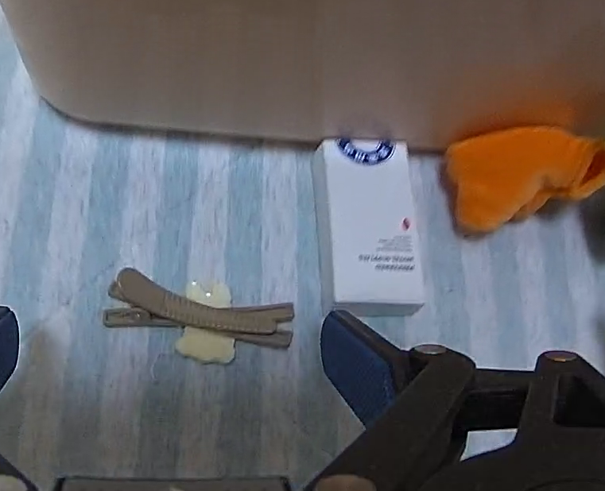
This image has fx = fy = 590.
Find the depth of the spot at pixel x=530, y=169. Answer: Approx. 19.3 centimetres
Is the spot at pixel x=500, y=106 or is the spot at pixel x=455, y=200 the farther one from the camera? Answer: The spot at pixel x=455, y=200
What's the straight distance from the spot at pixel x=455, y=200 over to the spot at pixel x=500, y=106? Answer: Approx. 4.4 centimetres
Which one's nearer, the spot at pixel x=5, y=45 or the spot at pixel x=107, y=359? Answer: The spot at pixel x=107, y=359
